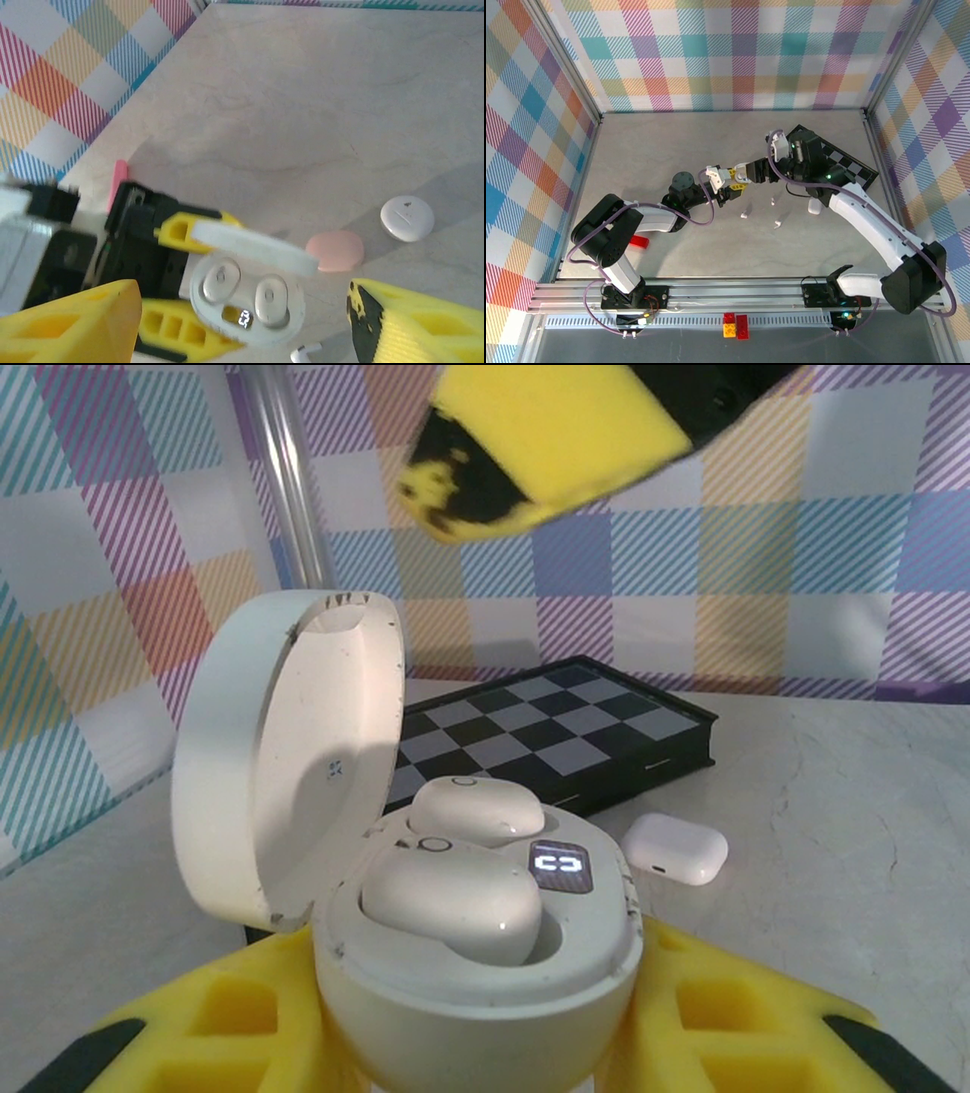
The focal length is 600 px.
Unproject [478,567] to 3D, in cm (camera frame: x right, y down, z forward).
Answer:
(0.2, -19.2, 70.1)

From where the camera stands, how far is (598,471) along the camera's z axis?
0.120m

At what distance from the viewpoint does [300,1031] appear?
0.059 meters

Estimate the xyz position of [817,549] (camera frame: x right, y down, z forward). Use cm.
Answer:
(32.5, -17.3, 56.1)

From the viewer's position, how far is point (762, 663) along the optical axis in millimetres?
627

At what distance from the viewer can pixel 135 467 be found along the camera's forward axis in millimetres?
553

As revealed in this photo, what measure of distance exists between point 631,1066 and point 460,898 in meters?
0.025

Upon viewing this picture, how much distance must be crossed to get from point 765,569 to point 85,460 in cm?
63.4

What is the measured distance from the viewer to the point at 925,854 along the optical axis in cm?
35.2

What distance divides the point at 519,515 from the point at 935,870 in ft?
1.183

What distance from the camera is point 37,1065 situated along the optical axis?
11.64 inches

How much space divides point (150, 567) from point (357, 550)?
9.87 inches

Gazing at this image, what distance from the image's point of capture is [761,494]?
55.9cm

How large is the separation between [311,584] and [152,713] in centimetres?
27.2

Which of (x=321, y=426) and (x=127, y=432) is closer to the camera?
(x=127, y=432)

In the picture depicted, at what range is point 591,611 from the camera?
0.672 metres

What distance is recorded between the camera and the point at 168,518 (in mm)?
589

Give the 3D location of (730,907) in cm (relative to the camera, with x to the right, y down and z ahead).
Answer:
(14.3, 9.9, 33.3)

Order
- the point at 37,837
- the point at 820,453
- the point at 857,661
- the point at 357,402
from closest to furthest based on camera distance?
the point at 37,837, the point at 820,453, the point at 857,661, the point at 357,402

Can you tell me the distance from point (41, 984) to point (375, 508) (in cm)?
57.2

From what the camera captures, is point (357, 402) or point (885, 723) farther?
point (357, 402)

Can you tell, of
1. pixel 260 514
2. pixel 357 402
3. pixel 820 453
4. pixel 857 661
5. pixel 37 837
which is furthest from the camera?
pixel 260 514

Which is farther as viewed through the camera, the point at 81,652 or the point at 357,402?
the point at 357,402
